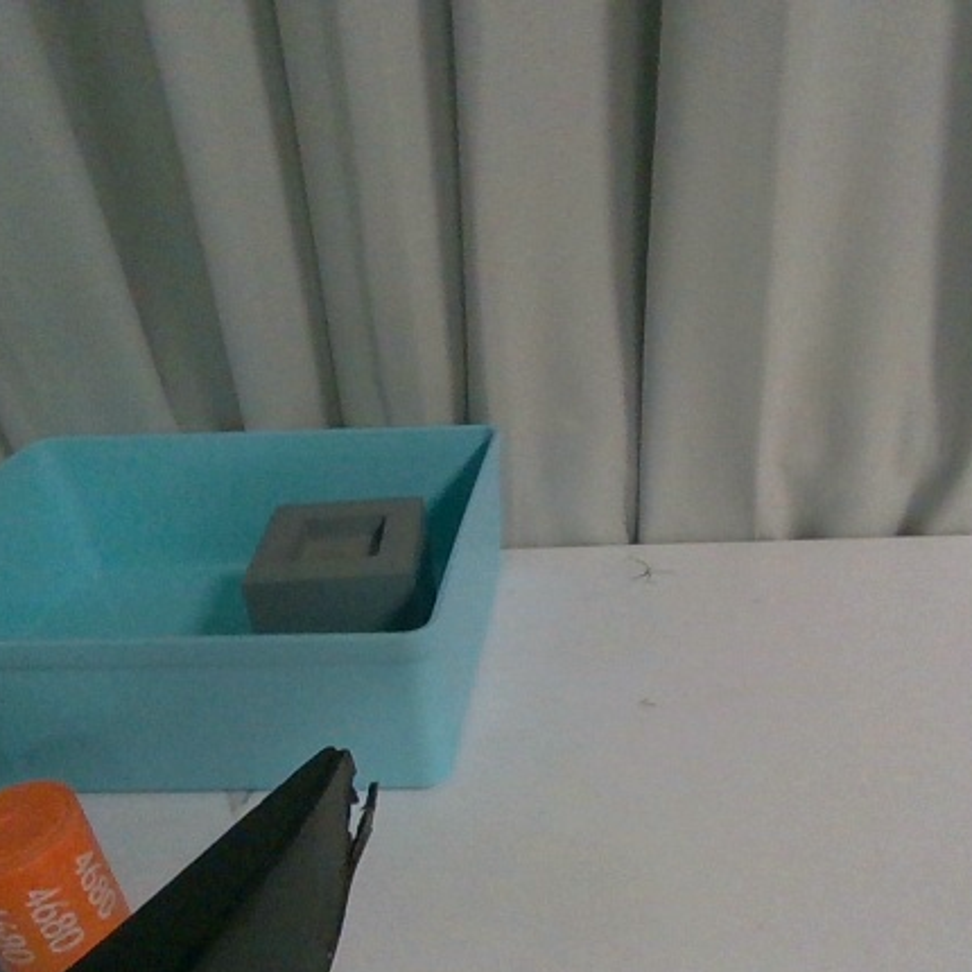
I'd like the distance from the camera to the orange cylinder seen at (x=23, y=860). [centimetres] ~32.9 cm.
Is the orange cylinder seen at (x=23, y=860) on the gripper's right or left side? Left.
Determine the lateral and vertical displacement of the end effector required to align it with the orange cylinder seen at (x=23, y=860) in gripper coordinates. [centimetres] Left: 22.5 cm, down: 19.3 cm.
